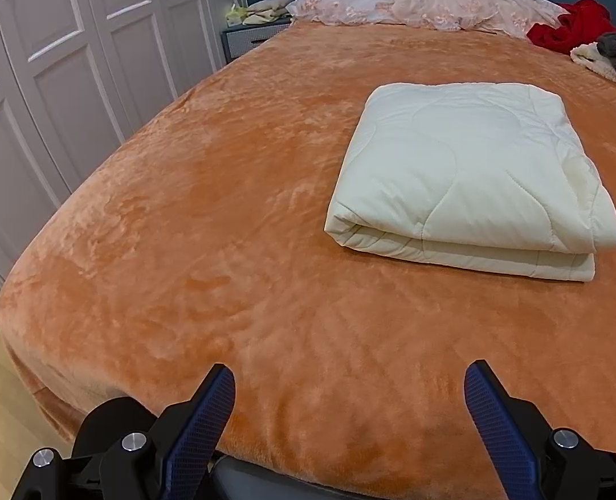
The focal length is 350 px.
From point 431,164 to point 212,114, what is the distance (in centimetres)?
49.8

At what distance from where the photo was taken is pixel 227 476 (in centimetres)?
22.6

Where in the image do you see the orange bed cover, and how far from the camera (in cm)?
[212, 248], 36.1 cm

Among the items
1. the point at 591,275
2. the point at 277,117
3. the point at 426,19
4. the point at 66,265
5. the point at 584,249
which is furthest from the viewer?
the point at 426,19

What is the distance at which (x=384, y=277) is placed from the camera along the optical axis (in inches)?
11.96

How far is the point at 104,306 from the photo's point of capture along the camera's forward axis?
0.321m

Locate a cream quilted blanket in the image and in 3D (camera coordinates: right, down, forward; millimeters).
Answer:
[473, 179], at (129, -58, 253)

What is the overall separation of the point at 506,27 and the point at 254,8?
1.326 m

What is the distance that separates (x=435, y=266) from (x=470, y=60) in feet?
2.489

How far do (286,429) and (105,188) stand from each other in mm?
479

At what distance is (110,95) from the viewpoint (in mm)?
1138

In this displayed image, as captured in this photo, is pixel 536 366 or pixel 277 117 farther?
pixel 277 117

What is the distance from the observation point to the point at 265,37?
1.659 m

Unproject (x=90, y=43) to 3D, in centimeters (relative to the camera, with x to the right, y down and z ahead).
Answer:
(-83.1, -77.2, 95.7)

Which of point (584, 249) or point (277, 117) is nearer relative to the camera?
point (584, 249)

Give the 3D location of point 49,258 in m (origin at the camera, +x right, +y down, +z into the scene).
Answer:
(-0.367, 0.004, 0.399)

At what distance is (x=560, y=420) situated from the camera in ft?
0.606

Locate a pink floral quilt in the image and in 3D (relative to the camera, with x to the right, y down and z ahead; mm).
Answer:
(422, 3), at (414, -1000, 1102)

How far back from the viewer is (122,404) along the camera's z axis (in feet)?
0.824

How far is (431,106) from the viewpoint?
0.334 m
